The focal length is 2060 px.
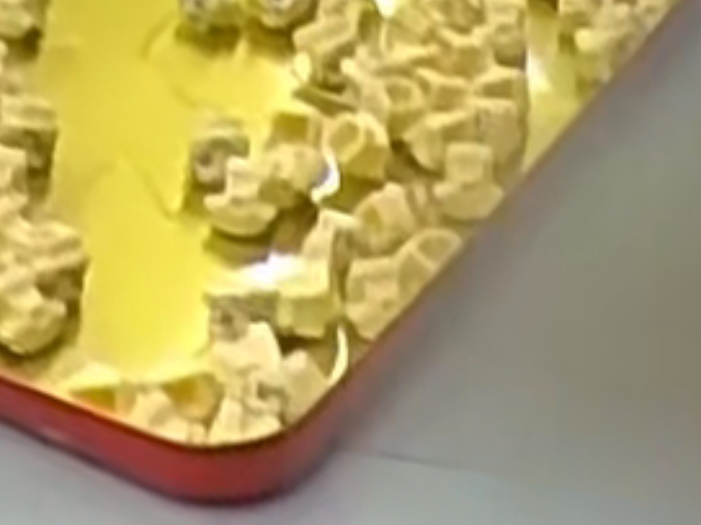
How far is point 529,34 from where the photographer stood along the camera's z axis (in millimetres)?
525

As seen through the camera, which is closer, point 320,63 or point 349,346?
point 349,346

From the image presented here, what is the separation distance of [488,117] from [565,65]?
0.180ft

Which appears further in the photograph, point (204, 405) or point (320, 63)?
point (320, 63)

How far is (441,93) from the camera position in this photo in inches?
19.20

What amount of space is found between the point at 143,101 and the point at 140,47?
1.7 cm

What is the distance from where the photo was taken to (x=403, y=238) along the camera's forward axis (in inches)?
17.22

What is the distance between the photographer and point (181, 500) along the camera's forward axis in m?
0.39

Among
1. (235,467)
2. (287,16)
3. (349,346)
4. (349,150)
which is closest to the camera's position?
(235,467)

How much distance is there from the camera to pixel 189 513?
386 millimetres

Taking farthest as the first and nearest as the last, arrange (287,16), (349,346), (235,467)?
(287,16)
(349,346)
(235,467)

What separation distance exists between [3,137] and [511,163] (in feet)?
0.38

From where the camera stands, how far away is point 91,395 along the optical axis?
393 mm

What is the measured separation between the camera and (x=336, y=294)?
16.68 inches

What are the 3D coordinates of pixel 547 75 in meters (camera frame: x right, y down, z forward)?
(0.049, -0.047, 0.513)

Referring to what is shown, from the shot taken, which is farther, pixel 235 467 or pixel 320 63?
pixel 320 63

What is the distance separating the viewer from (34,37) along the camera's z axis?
513mm

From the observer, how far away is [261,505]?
38.6 centimetres

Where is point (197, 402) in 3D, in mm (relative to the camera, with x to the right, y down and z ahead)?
(-29, 27, 397)

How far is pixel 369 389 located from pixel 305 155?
0.07 meters

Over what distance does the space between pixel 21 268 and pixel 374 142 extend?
9.1 centimetres

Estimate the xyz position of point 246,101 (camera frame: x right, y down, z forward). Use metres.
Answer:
(-0.025, -0.039, 0.504)
